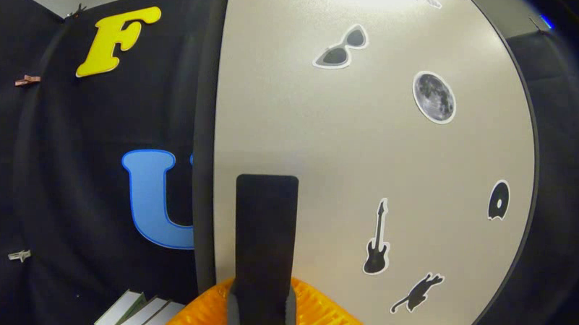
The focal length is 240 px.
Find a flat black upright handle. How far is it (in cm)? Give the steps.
Location: (267, 234)
Opposite edges: (234, 261), (292, 264)
Size in the image = sqrt((292 - 234)^2 + (264 - 261)^2) = 58 px
True size: about 2.8 cm
Distance = focal length * true size / size in the image = 240 * 2.8 / 58 = 11.6 cm
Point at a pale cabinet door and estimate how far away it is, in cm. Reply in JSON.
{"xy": [371, 147], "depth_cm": 13.7}
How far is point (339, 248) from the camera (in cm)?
14.2
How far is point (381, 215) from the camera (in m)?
0.140
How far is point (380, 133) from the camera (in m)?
0.137
